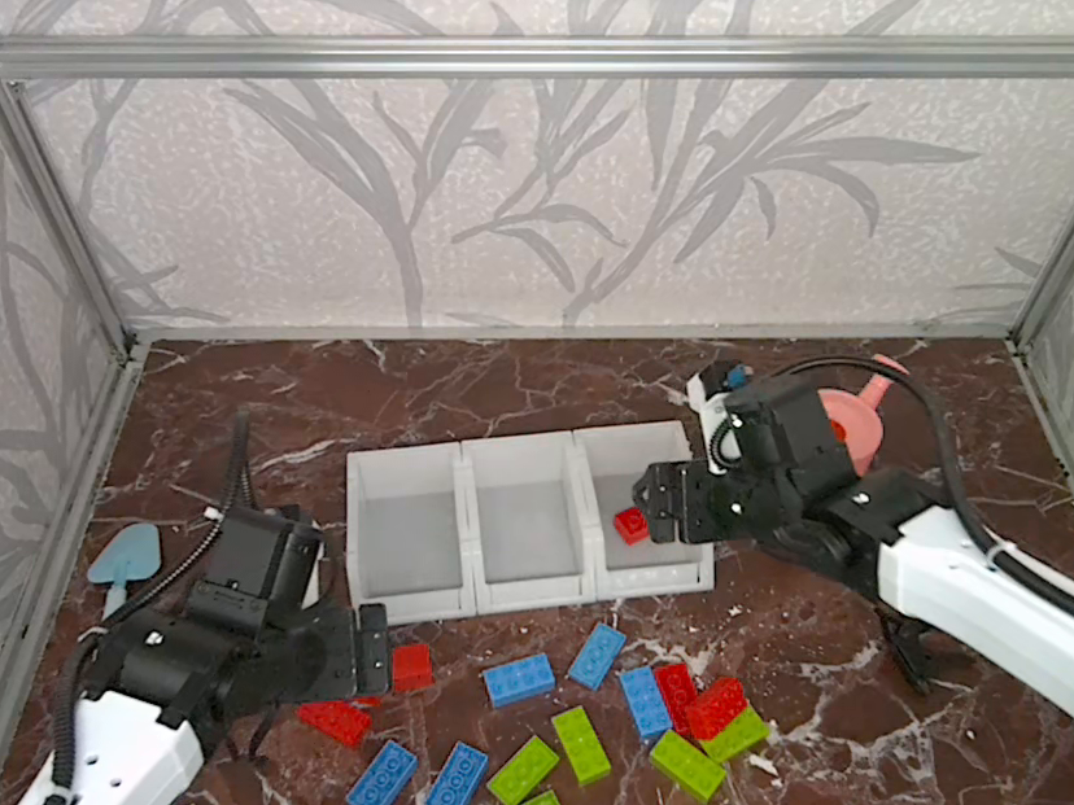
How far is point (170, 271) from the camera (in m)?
1.199
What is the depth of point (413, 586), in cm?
97.1
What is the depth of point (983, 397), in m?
1.165
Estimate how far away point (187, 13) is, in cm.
94.8
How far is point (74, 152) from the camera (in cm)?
106.3
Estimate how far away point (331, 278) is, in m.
1.210
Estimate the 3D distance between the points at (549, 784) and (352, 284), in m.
0.659
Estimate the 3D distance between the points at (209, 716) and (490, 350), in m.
0.742
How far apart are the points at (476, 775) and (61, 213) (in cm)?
77.3
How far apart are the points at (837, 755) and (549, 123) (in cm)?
70.9
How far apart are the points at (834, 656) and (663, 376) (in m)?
0.398
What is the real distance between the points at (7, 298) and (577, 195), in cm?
64.1
